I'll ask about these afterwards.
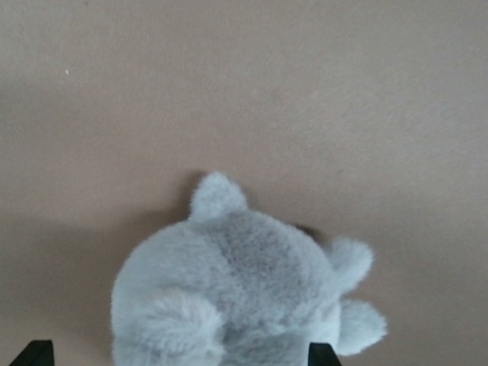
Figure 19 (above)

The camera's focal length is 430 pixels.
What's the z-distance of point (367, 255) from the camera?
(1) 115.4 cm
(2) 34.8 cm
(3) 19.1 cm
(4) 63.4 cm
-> 3
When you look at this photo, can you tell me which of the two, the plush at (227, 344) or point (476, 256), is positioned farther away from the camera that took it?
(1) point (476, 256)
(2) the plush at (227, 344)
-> 1
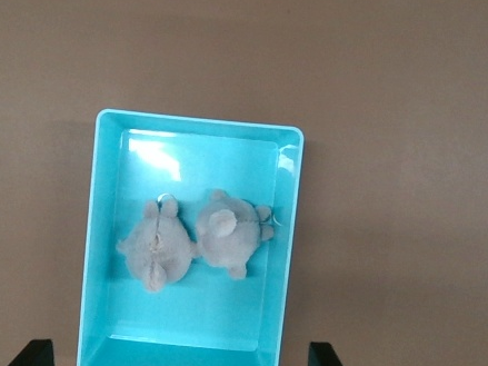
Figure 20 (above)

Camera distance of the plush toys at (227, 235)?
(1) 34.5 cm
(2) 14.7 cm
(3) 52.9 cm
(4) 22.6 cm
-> 3
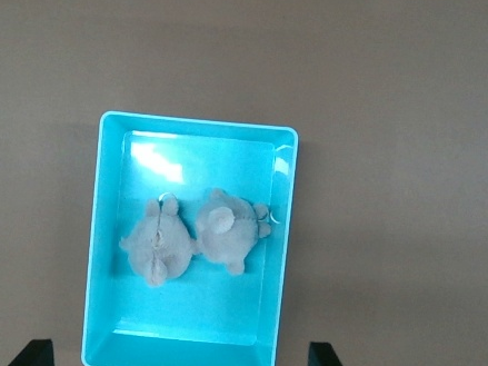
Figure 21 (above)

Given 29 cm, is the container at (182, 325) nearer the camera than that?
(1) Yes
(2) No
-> 2
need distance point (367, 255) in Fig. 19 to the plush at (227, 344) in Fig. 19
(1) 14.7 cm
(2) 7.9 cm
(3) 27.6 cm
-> 2
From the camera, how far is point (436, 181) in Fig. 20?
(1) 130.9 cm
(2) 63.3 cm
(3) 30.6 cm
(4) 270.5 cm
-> 2
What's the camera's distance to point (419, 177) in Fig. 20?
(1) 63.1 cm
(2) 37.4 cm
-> 1
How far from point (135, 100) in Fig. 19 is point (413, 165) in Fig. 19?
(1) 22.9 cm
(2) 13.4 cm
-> 2
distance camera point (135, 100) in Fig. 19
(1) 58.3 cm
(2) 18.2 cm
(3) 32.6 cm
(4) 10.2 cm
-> 2
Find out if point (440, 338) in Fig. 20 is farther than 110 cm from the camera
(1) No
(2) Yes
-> 1
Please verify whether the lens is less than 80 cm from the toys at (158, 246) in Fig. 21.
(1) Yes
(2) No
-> 1
